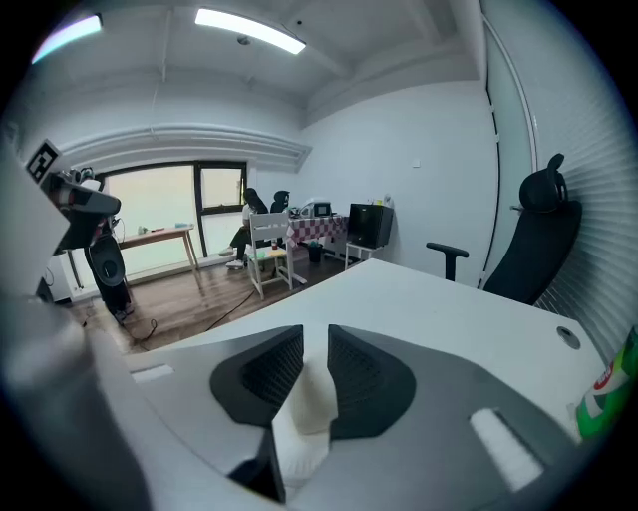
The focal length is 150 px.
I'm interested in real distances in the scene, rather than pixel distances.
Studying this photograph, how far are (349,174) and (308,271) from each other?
1598 millimetres

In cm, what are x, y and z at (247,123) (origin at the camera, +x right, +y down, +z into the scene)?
(-126.6, -227.8, 202.4)

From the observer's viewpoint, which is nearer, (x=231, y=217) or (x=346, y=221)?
(x=346, y=221)

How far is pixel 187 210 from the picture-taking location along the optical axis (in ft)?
6.78

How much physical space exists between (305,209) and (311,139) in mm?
1899

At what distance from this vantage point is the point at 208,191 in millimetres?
2260

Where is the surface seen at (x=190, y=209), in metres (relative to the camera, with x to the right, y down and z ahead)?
(-2.229, -0.749, 2.093)

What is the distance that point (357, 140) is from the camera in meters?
1.89

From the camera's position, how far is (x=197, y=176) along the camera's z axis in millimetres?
1982

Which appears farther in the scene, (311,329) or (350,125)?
(350,125)

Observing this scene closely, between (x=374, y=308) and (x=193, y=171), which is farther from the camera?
(x=193, y=171)

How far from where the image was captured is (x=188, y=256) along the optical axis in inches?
58.18

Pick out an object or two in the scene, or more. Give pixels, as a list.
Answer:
- pale white bun (312,399)

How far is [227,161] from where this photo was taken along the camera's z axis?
224.0cm

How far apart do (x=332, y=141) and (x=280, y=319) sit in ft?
9.23

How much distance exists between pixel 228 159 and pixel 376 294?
3120 millimetres

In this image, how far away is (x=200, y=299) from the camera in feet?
4.55

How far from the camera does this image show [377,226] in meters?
1.61
